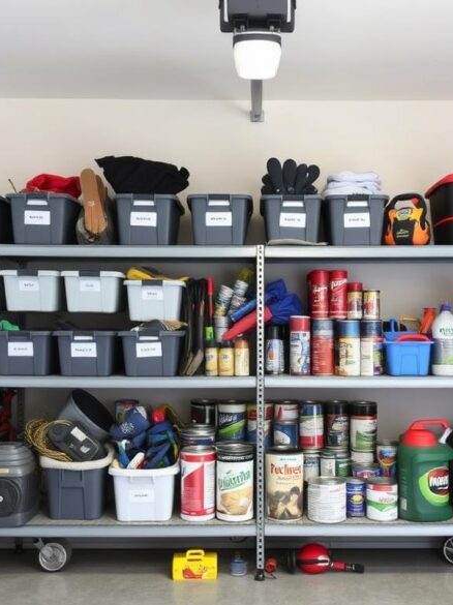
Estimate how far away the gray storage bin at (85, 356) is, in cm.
353.9
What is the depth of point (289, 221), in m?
3.600
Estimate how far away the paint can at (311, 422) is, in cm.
376.6
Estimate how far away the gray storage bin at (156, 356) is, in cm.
352.0
